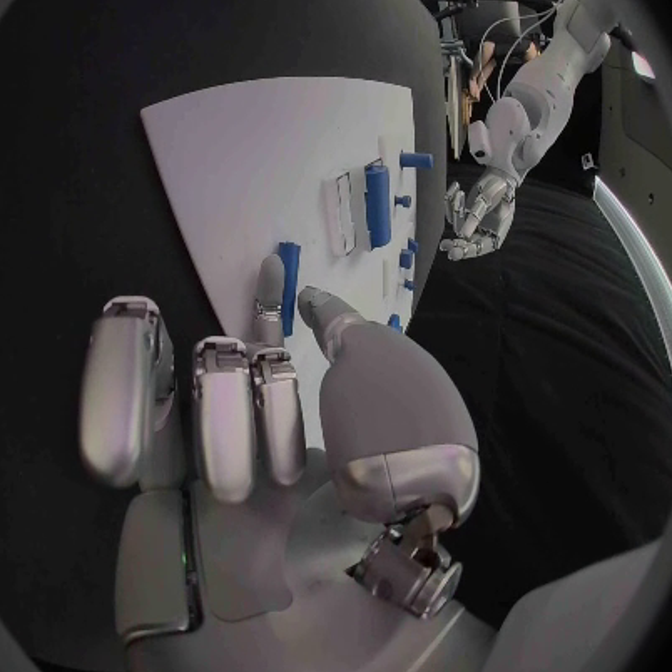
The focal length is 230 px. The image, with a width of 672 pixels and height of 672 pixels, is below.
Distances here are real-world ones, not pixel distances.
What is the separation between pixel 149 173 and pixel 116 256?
3.4 centimetres

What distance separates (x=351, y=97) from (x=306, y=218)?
0.114 meters

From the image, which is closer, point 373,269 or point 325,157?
point 325,157

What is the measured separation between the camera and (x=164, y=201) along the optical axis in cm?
7.8

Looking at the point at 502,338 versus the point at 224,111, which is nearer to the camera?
the point at 224,111

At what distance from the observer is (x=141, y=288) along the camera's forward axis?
7.8 cm

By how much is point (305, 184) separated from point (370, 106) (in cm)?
13.1

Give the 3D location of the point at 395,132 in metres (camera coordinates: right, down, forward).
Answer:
(0.086, -0.213, 0.248)

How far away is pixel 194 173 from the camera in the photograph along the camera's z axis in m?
0.082

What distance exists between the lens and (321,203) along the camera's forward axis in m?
0.164

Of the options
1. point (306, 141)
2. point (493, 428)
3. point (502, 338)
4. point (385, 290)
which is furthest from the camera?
point (502, 338)

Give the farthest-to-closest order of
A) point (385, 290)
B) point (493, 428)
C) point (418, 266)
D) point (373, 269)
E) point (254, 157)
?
point (493, 428)
point (418, 266)
point (385, 290)
point (373, 269)
point (254, 157)

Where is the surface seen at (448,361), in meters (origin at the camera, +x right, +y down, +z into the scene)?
(0.434, 0.082, 0.814)

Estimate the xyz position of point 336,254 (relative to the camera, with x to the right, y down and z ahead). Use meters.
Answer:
(0.001, -0.059, 0.199)

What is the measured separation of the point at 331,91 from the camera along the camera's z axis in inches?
5.55

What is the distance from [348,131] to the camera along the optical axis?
17.0 centimetres

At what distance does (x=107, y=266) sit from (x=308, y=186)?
13.3cm

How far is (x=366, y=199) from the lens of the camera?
0.614 feet

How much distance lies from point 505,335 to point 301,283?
98.6 cm

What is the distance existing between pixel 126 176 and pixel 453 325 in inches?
40.91

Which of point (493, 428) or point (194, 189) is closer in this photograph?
point (194, 189)

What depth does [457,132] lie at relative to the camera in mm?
1245

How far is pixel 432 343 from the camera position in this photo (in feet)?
2.889
